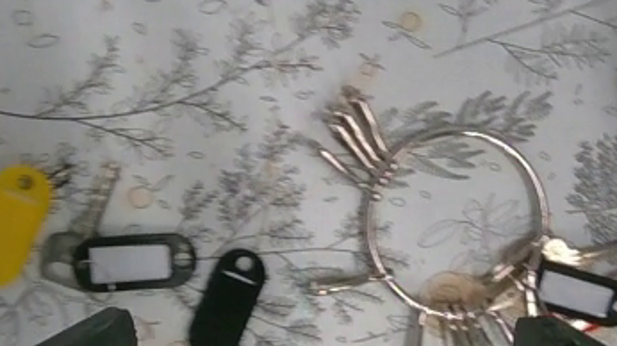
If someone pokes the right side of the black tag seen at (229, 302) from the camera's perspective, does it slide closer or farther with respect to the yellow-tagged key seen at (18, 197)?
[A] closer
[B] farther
[A] closer
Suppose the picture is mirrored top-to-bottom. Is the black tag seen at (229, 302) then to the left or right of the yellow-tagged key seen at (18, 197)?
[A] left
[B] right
[B] right
